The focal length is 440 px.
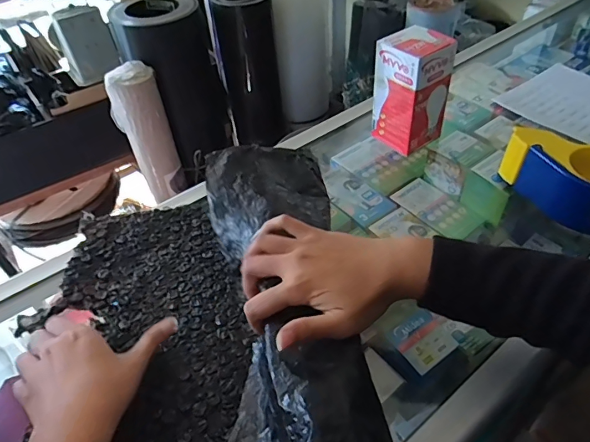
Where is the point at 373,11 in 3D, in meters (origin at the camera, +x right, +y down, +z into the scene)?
(0.205, -0.545, 1.141)

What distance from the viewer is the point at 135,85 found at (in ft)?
3.621

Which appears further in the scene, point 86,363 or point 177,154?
point 177,154

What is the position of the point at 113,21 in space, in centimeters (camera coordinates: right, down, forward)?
(-47.0, -52.0, 117.2)

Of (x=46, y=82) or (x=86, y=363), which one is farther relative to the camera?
(x=46, y=82)

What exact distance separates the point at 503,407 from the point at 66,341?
1.967 feet

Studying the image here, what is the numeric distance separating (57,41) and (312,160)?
147.6 centimetres

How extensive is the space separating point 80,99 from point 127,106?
14.36 inches

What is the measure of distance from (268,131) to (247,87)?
0.162m

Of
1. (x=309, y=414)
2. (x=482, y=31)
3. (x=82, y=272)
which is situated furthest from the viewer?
(x=482, y=31)

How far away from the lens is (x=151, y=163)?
1.288 metres

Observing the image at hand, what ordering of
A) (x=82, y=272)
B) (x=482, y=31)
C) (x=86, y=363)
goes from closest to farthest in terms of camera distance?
(x=86, y=363), (x=82, y=272), (x=482, y=31)

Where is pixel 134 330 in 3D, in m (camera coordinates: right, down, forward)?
(-0.145, 0.099, 0.409)

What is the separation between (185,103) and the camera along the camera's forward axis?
1.327 m

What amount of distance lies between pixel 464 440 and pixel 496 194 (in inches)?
16.33

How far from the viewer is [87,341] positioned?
1.098ft

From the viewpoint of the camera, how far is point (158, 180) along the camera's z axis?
4.334 ft

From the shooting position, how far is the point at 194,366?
37.8 cm

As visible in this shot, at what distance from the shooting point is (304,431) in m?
0.265

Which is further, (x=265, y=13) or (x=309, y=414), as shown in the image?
(x=265, y=13)

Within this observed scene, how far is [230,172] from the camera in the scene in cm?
44.2

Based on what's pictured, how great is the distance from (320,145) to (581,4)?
784 millimetres

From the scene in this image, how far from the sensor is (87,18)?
1439 mm
